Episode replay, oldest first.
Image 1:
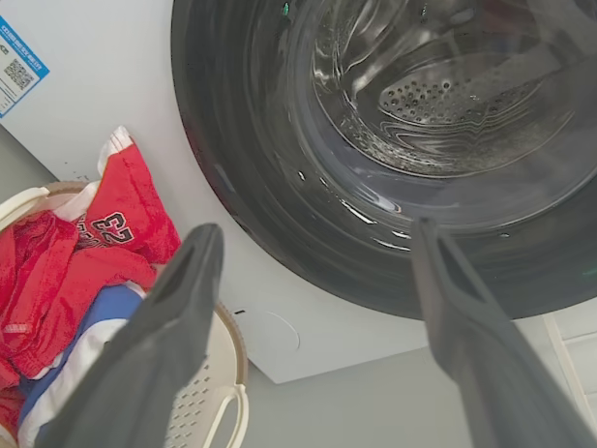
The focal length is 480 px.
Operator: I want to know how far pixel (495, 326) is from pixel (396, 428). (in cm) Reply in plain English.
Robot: ~108.3 cm
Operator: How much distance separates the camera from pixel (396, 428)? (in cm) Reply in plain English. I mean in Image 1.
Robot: 104.3 cm from the camera.
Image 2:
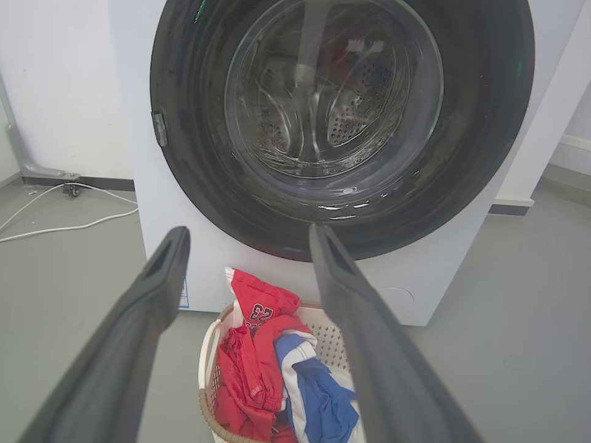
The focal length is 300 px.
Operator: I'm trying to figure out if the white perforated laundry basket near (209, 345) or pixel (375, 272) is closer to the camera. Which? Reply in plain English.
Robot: The white perforated laundry basket near (209, 345) is closer to the camera.
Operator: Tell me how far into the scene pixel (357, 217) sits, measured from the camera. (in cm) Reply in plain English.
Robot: About 49.8 cm from the camera.
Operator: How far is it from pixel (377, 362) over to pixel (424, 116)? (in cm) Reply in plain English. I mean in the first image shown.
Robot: The distance is about 74.2 cm.
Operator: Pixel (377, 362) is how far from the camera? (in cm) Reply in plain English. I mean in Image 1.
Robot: About 109.3 cm.
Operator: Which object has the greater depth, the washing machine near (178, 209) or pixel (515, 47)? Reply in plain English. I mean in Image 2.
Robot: The washing machine near (178, 209) is further away.
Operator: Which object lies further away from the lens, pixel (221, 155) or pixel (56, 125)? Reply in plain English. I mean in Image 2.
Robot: pixel (56, 125)
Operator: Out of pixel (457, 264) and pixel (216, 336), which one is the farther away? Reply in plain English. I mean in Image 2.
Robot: Probably pixel (457, 264).
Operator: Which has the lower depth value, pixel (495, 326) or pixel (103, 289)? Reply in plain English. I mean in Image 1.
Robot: That would be pixel (495, 326).
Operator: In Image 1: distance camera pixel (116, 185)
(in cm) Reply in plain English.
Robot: Its depth is about 48.6 cm.
